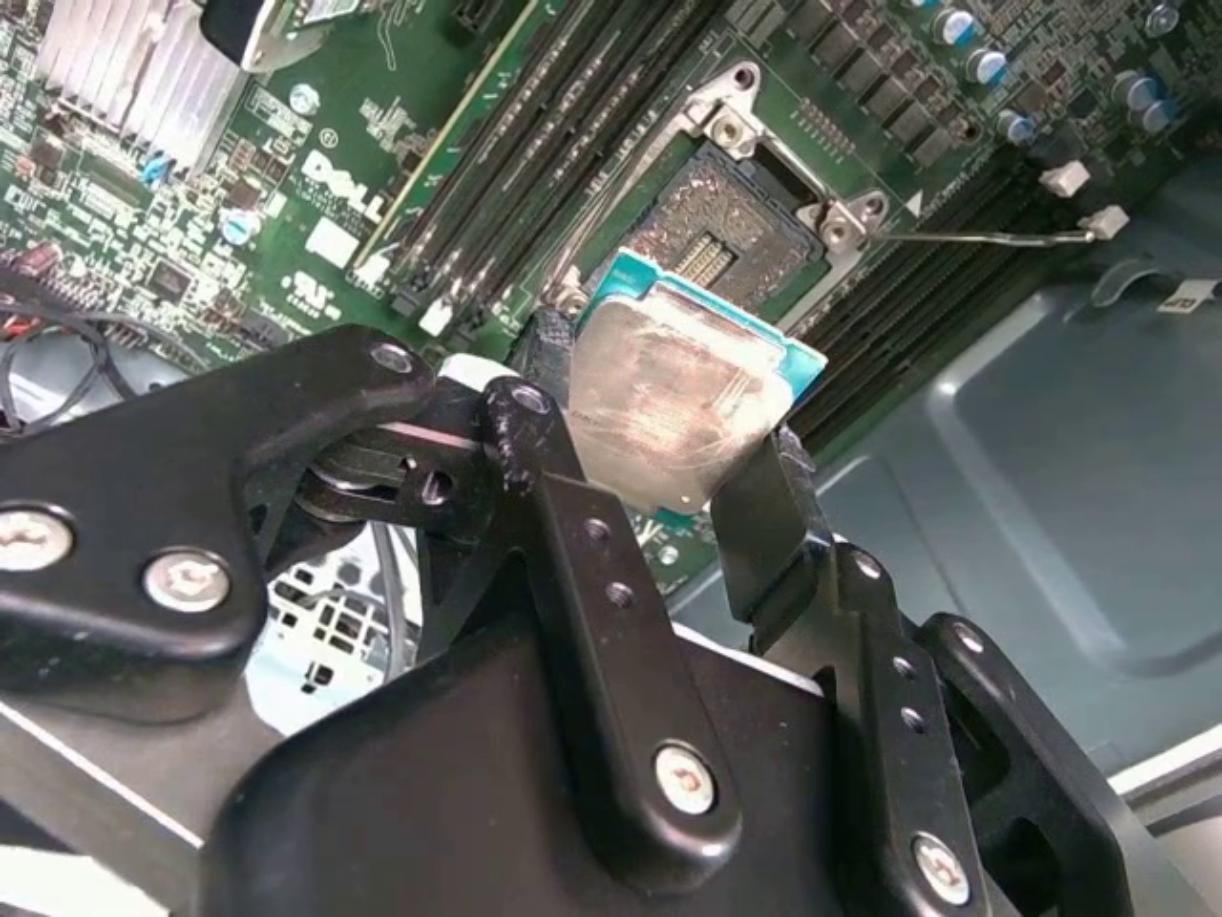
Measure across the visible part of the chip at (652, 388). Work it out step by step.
Real span ≈ 4.1 cm
Endpoints: (575, 343), (755, 447)
Span in the image = √((755 - 575)² + (447 - 343)²) = 208 px
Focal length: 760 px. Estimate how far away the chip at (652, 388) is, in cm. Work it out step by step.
Distance from the camera = focal length · real span / span in the image = 760 · 4.1 / 208 = 15.0 cm
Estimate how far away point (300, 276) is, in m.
0.243
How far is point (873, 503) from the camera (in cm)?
25.7
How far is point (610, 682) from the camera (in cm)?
6.8
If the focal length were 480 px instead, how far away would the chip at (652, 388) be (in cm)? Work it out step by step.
Distance from the camera = focal length · real span / span in the image = 480 · 4.1 / 208 = 9.5 cm
